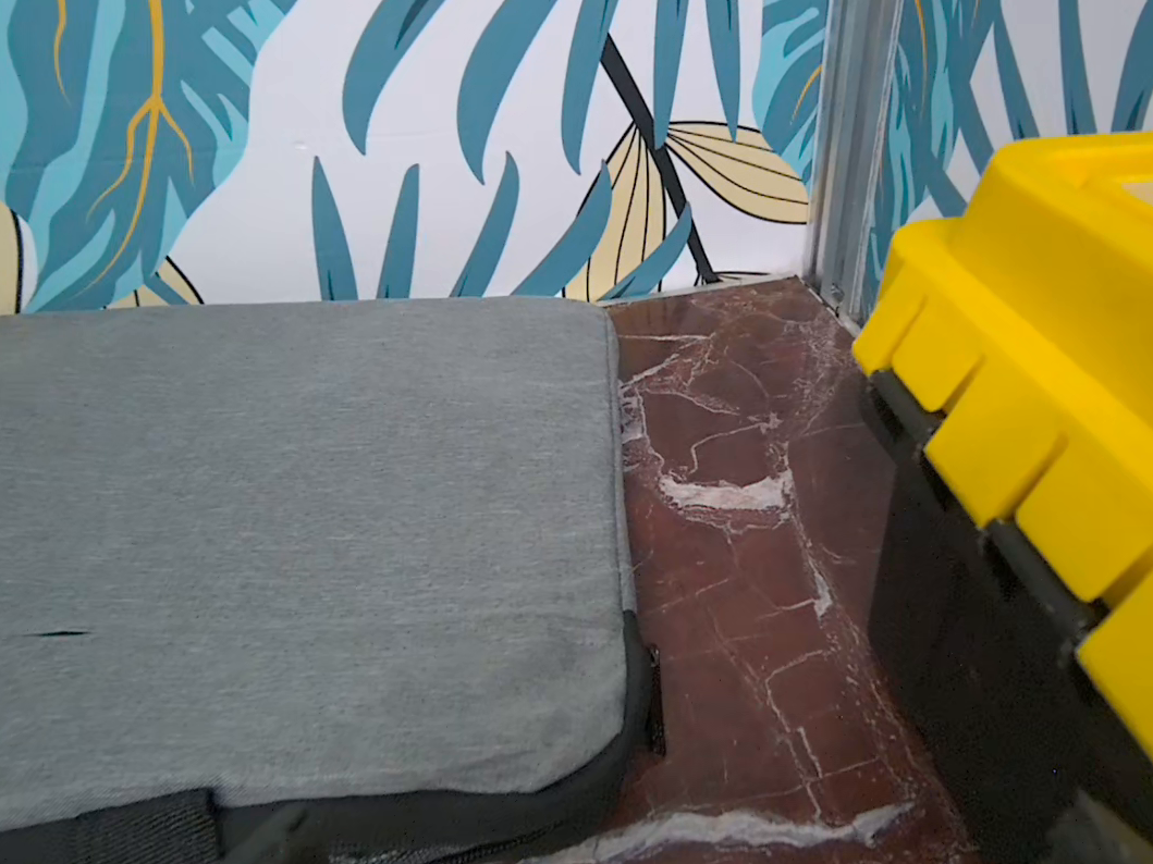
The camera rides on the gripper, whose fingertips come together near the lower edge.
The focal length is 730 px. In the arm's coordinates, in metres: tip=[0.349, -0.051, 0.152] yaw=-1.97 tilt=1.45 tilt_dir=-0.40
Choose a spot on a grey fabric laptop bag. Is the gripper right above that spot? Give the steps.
Grey fabric laptop bag: at (89, 584)
Spot straight below the gripper: below the picture
Gap right in the picture ≈ -0.216 m
Gap up in the picture ≈ 0.136 m
Picture right, in the arm's axes = (cos(yaw), sin(yaw)) = (cos(-1.97), sin(-1.97)) = (-0.389, -0.921)
Picture up, in the arm's axes = (-sin(yaw), cos(yaw)) = (0.921, -0.389)
Move = gap right · picture right + gap up · picture up = -0.216 · (-0.389, -0.921) + 0.136 · (0.921, -0.389) = (0.209, 0.146) m
Target = tip + move = (0.349, -0.051) + (0.209, 0.146) = (0.558, 0.095) m
Distance to move = √(0.209² + 0.146²) = 0.255 m
Lined up (within 0.02 m)? 0.255 ≥ 0.02, so no
